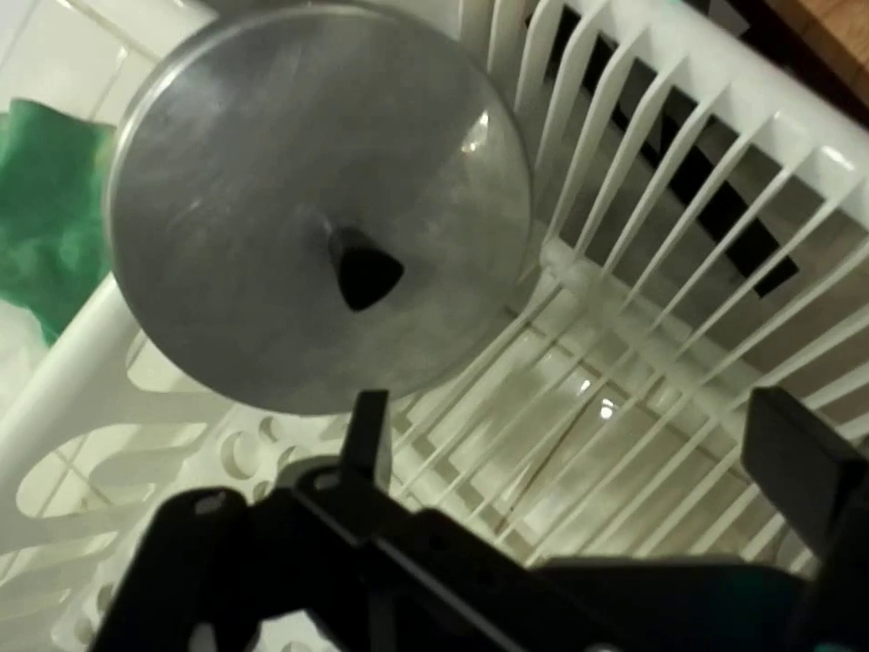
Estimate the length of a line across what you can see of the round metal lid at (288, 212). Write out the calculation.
Real span ≈ 15.1 cm
Opposite edges: (110, 240), (529, 176)
Span in the image = √((529 − 110)² + (240 − 176)²) = 424 px
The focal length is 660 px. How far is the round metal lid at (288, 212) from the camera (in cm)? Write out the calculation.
Depth = focal length × real span / span in the image = 660 × 15.1 / 424 = 23.5 cm
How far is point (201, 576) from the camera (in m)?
0.09
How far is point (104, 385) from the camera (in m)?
0.27
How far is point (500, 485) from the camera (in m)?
0.31
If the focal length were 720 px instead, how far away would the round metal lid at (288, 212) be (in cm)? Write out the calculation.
Depth = focal length × real span / span in the image = 720 × 15.1 / 424 = 25.6 cm
